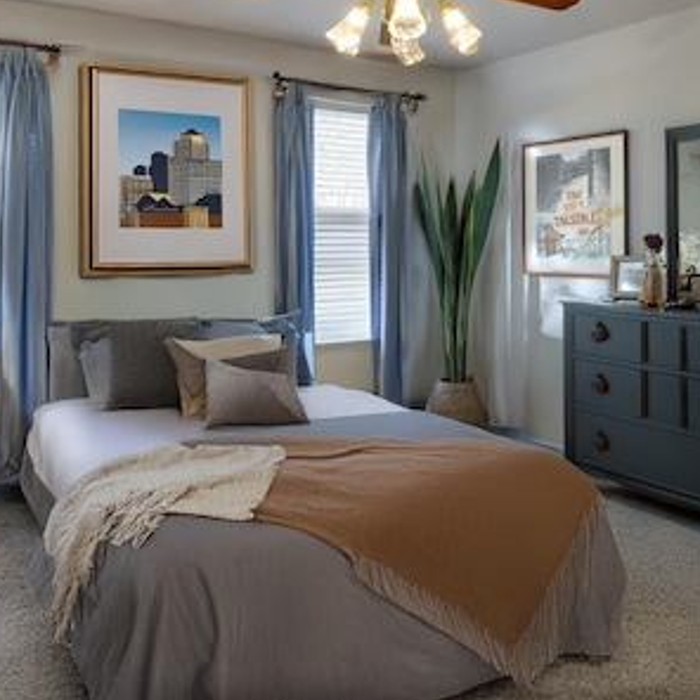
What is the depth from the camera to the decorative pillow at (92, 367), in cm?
383.8
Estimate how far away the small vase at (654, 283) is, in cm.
401.6
